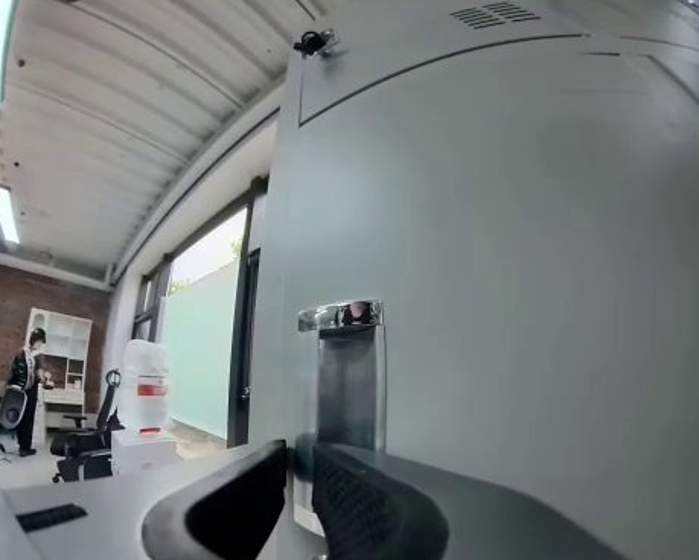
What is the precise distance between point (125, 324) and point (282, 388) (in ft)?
12.328

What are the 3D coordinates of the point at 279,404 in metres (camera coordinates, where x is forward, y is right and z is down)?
(0.102, -0.035, 0.063)

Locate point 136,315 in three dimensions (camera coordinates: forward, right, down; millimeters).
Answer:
(2407, -3025, 386)

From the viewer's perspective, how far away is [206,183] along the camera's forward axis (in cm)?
156.0

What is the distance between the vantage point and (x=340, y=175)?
13.9 centimetres

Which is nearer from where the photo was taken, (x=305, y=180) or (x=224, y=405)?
(x=305, y=180)

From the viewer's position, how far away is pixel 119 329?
2142 mm

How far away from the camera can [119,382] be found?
51.17 inches

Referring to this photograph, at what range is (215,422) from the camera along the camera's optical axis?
1152 mm

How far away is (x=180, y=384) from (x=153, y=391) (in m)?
0.958

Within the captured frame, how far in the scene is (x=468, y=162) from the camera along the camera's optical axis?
0.337ft

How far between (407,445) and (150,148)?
95.51 inches

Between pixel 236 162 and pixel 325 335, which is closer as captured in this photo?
pixel 325 335

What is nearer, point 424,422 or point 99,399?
point 424,422

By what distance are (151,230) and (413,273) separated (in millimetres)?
2955

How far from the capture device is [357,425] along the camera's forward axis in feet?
0.310

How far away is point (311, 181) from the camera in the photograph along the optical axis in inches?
5.92

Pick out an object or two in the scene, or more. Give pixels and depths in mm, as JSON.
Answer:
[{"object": "handle", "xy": [343, 370], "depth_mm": 106}]
